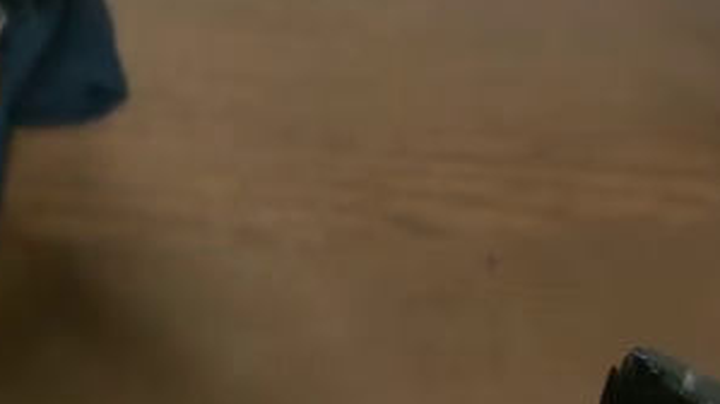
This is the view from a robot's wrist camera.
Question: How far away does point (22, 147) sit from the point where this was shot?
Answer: 34.7 cm

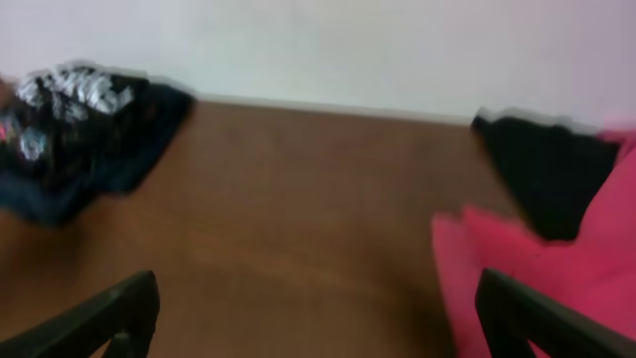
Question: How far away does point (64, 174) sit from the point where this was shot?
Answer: 46.5 cm

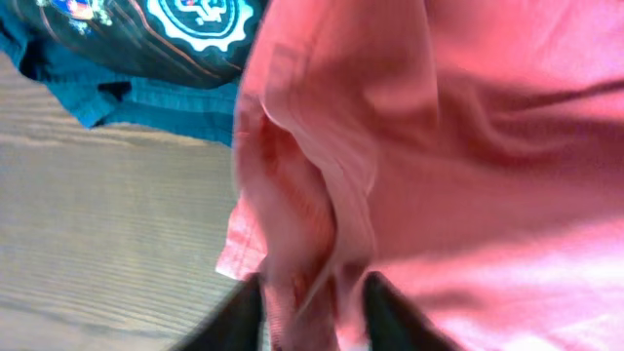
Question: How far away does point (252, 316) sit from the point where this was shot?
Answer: 7.6 cm

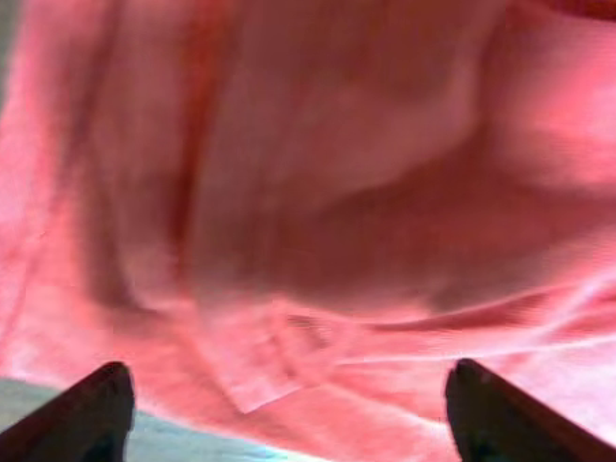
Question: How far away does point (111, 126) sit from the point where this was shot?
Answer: 10.4 cm

